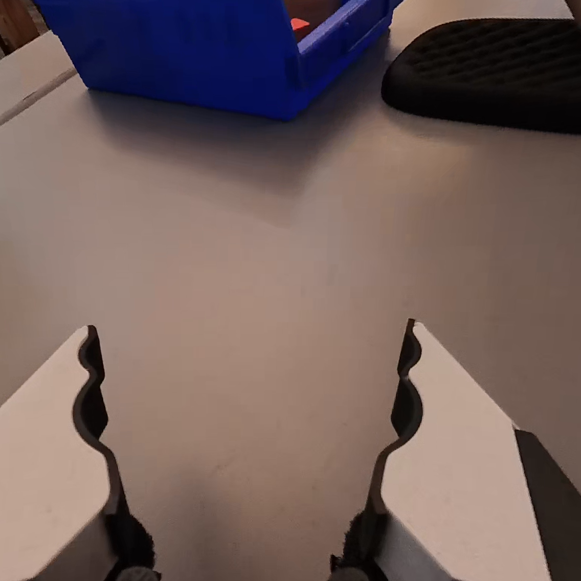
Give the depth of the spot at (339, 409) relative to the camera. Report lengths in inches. 7.1
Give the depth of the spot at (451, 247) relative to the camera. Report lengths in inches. 9.6
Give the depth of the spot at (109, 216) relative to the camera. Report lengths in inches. 12.0
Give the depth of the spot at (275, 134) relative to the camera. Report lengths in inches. 14.0
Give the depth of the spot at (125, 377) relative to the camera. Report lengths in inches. 8.0
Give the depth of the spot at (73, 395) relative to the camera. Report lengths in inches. 3.5
